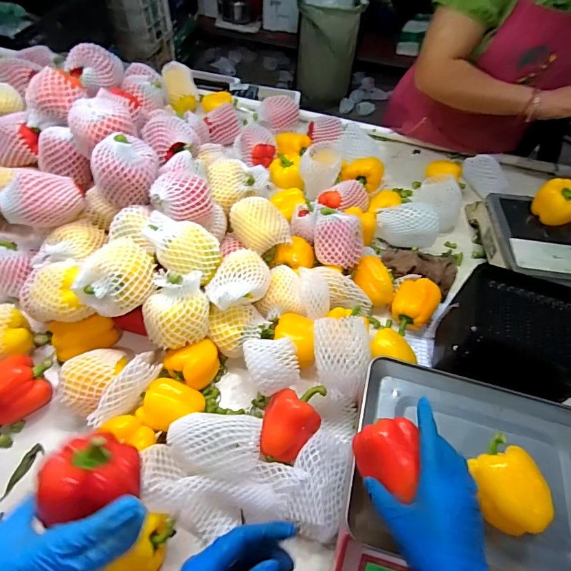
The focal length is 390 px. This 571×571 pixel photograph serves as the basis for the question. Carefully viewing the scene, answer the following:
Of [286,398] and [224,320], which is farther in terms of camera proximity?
[224,320]

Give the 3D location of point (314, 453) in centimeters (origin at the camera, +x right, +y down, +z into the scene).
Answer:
(4.0, 23.3, 53.1)

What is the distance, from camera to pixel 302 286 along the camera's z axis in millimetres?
679

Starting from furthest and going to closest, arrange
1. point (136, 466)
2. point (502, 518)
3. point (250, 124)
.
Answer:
point (250, 124), point (502, 518), point (136, 466)

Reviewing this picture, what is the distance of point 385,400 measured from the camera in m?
0.537

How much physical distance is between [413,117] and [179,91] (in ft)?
2.113

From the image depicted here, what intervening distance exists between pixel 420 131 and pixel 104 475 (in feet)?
3.542

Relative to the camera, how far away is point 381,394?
543mm

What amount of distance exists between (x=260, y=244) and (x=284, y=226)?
61 mm

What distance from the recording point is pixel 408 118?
107.1 cm

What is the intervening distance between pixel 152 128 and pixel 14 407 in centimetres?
54.7

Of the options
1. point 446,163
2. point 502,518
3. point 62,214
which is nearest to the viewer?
point 502,518

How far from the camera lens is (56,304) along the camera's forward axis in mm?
564

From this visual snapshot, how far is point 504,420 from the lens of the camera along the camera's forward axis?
1.789 ft

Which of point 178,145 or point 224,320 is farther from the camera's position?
point 178,145

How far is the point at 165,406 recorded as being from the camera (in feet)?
1.836

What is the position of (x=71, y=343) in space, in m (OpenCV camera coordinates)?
(-0.339, 0.092, 0.614)

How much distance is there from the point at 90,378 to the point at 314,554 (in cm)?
39.2

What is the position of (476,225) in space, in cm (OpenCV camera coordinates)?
(44.4, -13.8, 90.6)

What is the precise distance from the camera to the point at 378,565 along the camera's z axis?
1.500 feet

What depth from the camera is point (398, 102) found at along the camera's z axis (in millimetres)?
1101

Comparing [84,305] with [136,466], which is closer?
[136,466]

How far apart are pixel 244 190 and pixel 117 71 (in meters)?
0.394
